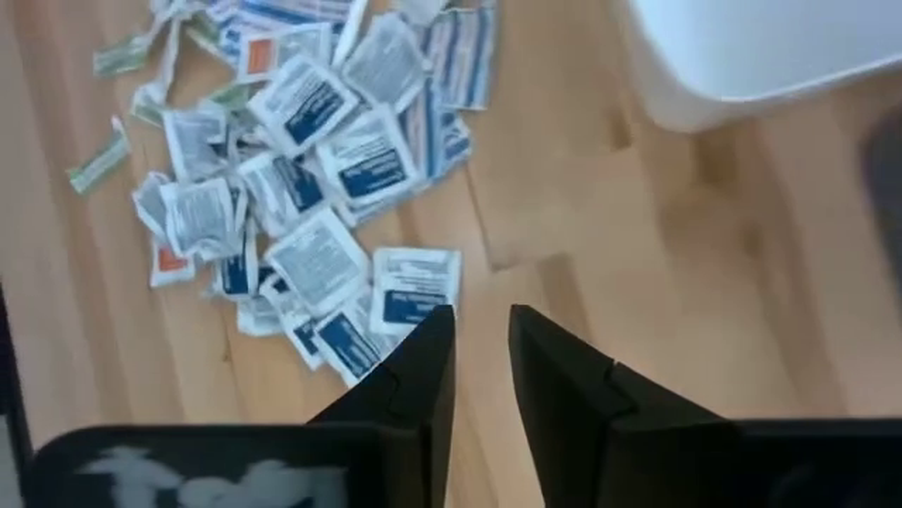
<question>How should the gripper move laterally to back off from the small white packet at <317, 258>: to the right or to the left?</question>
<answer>right</answer>
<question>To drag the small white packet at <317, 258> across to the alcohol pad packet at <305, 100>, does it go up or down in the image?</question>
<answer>up</answer>
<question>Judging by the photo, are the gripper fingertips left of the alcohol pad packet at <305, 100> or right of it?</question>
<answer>right</answer>
